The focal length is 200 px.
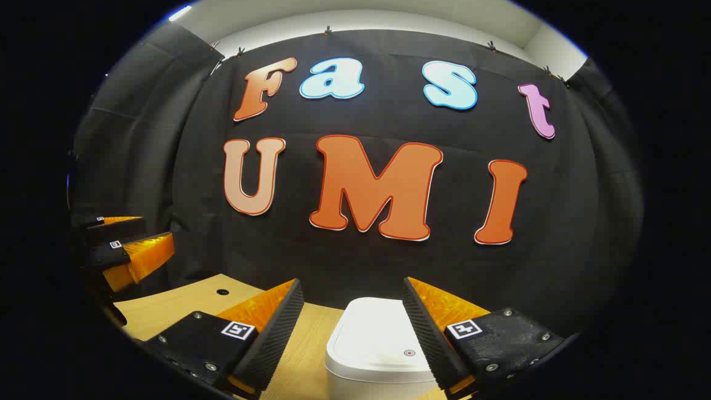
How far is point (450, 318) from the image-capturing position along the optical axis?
0.262 ft

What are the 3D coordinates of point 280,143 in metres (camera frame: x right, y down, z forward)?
(-0.247, -0.213, 0.592)

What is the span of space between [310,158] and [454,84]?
559 mm

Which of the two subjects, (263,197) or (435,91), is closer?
(435,91)

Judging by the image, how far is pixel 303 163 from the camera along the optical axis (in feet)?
1.924

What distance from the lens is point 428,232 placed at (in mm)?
551

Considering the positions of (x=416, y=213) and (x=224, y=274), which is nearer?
(x=416, y=213)

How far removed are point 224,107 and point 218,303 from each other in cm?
93.0

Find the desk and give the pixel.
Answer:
(166,309)

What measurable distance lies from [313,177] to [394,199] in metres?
0.255

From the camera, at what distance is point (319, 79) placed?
0.560 metres

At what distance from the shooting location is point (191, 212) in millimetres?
623

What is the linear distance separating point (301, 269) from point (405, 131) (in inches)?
24.51

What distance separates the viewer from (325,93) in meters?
0.560

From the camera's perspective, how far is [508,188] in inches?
18.97

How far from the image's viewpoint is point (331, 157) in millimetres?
564

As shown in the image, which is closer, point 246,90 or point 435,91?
point 435,91

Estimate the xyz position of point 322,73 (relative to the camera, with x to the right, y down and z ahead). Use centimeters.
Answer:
(-11.4, -51.6, 55.7)
